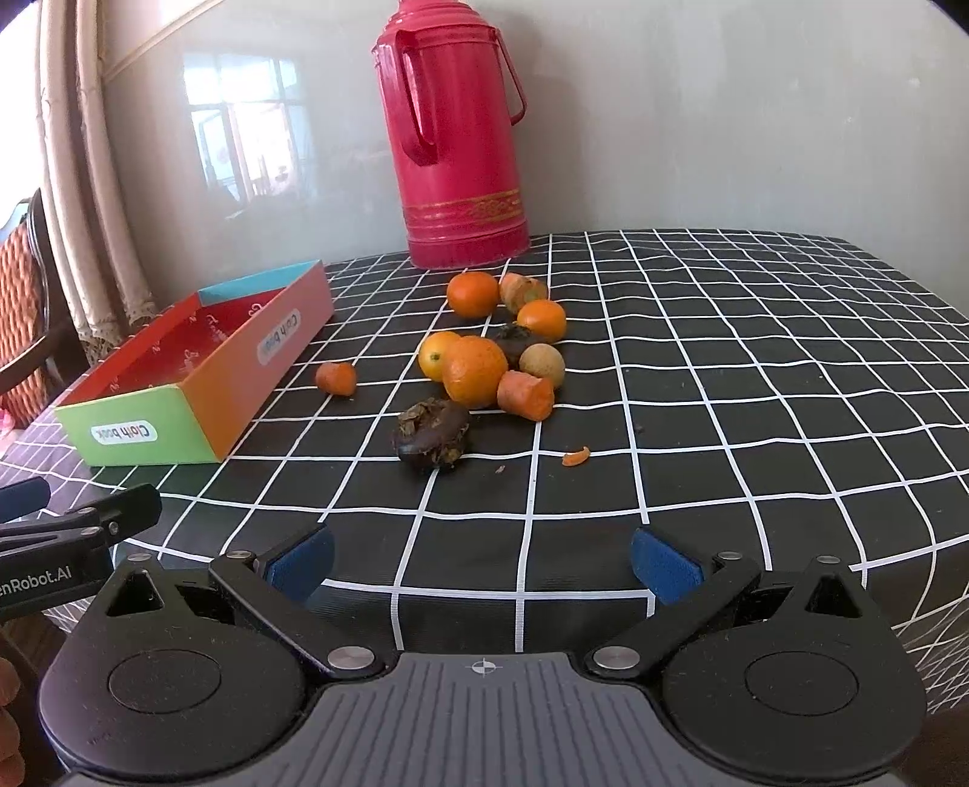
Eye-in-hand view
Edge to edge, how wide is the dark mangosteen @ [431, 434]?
The span of the dark mangosteen @ [431, 434] from edge to edge is 1.3 in.

